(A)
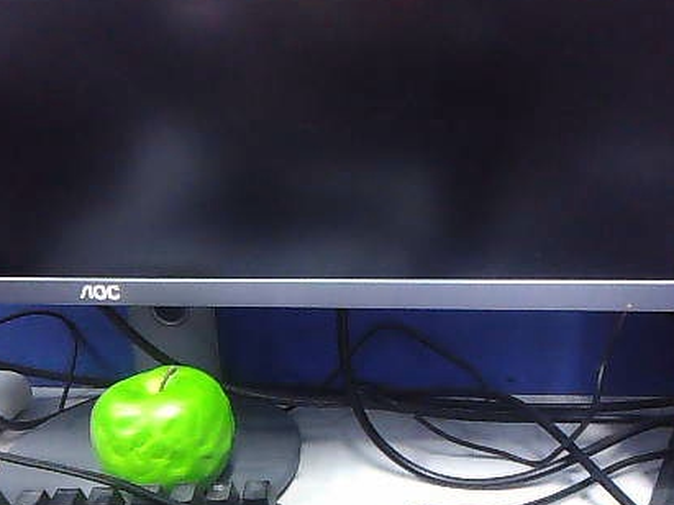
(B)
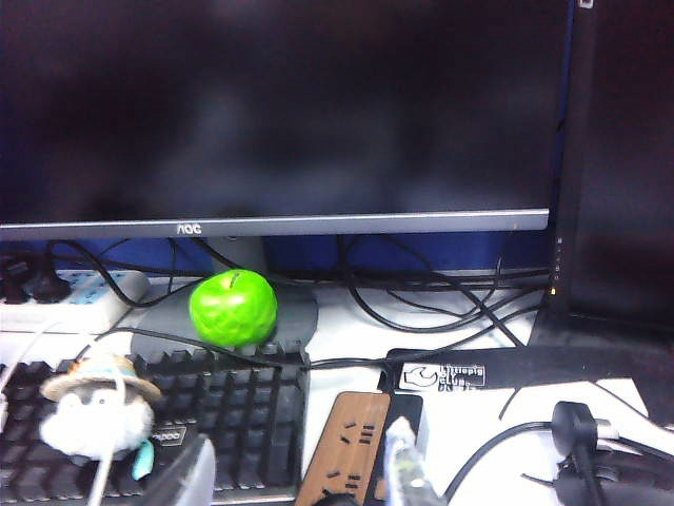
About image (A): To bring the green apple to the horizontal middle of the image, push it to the right.
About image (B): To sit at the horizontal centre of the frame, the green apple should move right.
